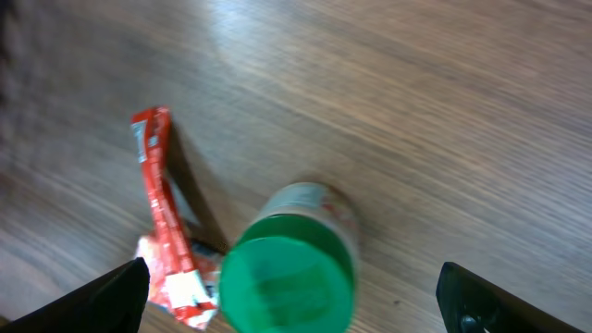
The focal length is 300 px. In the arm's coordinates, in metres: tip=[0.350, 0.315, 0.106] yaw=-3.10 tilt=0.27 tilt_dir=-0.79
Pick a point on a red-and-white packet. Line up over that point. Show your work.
Red-and-white packet: pixel (179, 268)
Where the gripper would land: (313, 213)
Offset right in the picture ≈ -0.096 m
Offset up in the picture ≈ -0.062 m
Picture right, in the arm's axes = (cos(yaw), sin(yaw)) = (cos(-3.10), sin(-3.10)) = (-0.999, -0.042)
Picture up, in the arm's axes = (-sin(yaw), cos(yaw)) = (0.042, -0.999)
Move = offset right × picture right + offset up × picture up = -0.096 × (-0.999, -0.042) + (-0.062) × (0.042, -0.999) = (0.093, 0.066) m
Goal = tip + move = (0.350, 0.315) + (0.093, 0.066) = (0.443, 0.381) m
Length of the move = √(0.093² + 0.066²) = 0.114 m
Lined up to begin with (within 0.02 m)? 0.114 ≥ 0.02, so no
